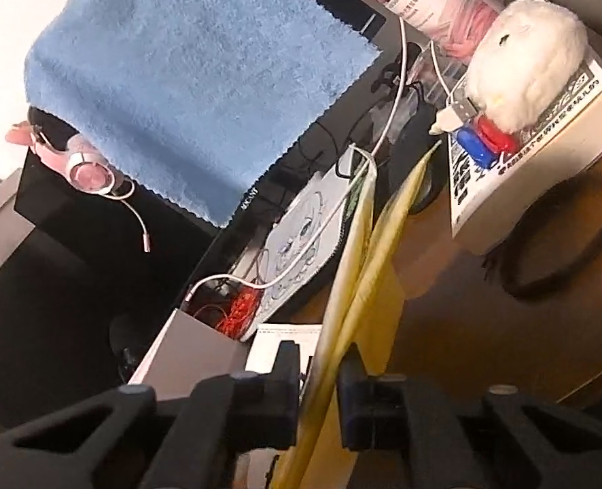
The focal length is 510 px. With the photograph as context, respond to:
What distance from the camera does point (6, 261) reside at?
2.501 ft

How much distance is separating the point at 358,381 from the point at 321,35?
504 mm

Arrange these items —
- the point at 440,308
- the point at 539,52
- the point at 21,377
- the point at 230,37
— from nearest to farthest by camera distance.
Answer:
the point at 539,52
the point at 440,308
the point at 230,37
the point at 21,377

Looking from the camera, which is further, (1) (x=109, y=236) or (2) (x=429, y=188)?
(1) (x=109, y=236)

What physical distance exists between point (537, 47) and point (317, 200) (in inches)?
14.91

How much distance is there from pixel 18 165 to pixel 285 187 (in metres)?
0.58

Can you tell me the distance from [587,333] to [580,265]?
3.4 centimetres

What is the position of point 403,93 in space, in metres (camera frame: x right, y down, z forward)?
(0.109, -0.161, 0.512)

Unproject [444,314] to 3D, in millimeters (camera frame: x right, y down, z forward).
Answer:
(82, 40, 278)

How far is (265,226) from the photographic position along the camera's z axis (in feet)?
2.48

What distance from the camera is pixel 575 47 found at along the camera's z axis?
0.662ft

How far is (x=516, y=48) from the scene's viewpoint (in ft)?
0.72

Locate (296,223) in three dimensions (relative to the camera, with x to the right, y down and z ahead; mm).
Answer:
(-5, -26, 606)

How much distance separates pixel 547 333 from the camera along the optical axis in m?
0.19

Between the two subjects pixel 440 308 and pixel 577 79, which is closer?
pixel 577 79

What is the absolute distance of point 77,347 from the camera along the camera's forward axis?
0.74 meters

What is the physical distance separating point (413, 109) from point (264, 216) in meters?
0.34

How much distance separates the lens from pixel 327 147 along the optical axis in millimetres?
682

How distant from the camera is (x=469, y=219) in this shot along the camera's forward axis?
0.848ft

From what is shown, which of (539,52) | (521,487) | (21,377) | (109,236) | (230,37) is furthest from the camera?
(109,236)

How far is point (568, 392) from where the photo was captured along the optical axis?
0.542ft

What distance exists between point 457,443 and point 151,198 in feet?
2.25
